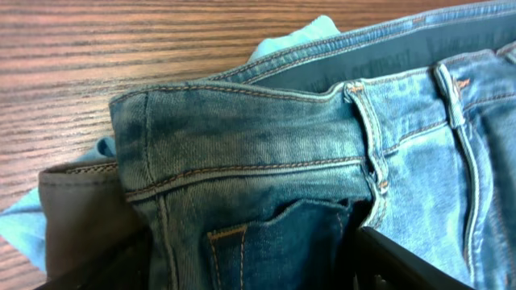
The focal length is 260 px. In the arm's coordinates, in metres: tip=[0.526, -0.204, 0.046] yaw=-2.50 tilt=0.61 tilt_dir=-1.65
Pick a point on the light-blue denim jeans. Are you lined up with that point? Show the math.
Light-blue denim jeans: pixel (360, 122)
Where the gripper would land if lowered straight down: (255, 239)
Offset right in the picture ≈ 0.049 m
Offset up in the picture ≈ 0.045 m
Picture right, in the arm's axes = (cos(yaw), sin(yaw)) = (cos(-2.50), sin(-2.50)) = (-0.801, -0.598)
Picture up, in the arm's axes = (-sin(yaw), cos(yaw)) = (0.598, -0.801)
Move = offset right × picture right + offset up × picture up = 0.049 × (-0.801, -0.598) + 0.045 × (0.598, -0.801) = (-0.012, -0.065) m
Goal = tip + move = (0.526, -0.204) + (-0.012, -0.065) = (0.514, -0.269) m
Distance to move = √((-0.012)² + (-0.065)²) = 0.066 m
Lined up (within 0.02 m)? 0.066 ≥ 0.02, so no
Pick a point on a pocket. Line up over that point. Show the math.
Pocket: pixel (275, 254)
Where the gripper would land if lowered straight down: (255, 239)
Offset right in the picture ≈ 0.004 m
Offset up in the picture ≈ -0.003 m
Picture right, in the arm's axes = (cos(yaw), sin(yaw)) = (cos(-2.50), sin(-2.50)) = (-0.801, -0.598)
Picture up, in the arm's axes = (-sin(yaw), cos(yaw)) = (0.598, -0.801)
Move = offset right × picture right + offset up × picture up = 0.004 × (-0.801, -0.598) + (-0.003) × (0.598, -0.801) = (-0.005, 0.000) m
Goal = tip + move = (0.526, -0.204) + (-0.005, 0.000) = (0.521, -0.204) m
Distance to move = √((-0.005)² + 0.000²) = 0.005 m
Lined up before the move (within 0.02 m)? 0.005 < 0.02, so yes
